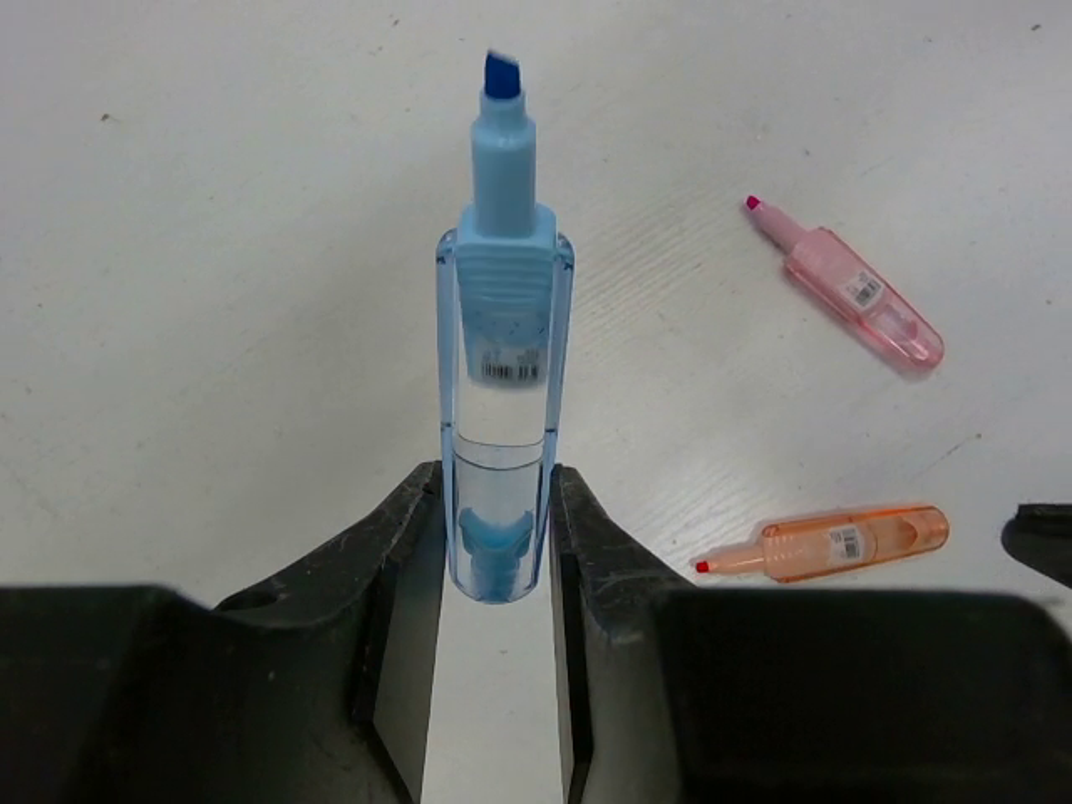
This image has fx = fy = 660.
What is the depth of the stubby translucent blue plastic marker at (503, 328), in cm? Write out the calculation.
Physical span ≈ 2.6 cm
Edges: (438, 328), (566, 328)
Apparent span = 566 - 438 = 128 px
Distance = focal length × physical span / apparent span = 660 × 2.6 / 128 = 13.4 cm
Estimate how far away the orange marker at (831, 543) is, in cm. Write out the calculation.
Physical span ≈ 11.7 cm
Edges: (695, 568), (946, 522)
Apparent span = √((946 - 695)² + (568 - 522)²) = 255 px
Distance = focal length × physical span / apparent span = 660 × 11.7 / 255 = 30.3 cm
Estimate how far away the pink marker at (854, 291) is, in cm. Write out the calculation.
Physical span ≈ 11.7 cm
Edges: (748, 197), (936, 364)
Apparent span = √((936 - 748)² + (364 - 197)²) = 251 px
Distance = focal length × physical span / apparent span = 660 × 11.7 / 251 = 30.8 cm
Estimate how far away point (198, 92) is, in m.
0.326
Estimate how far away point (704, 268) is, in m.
0.316
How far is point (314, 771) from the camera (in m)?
0.064
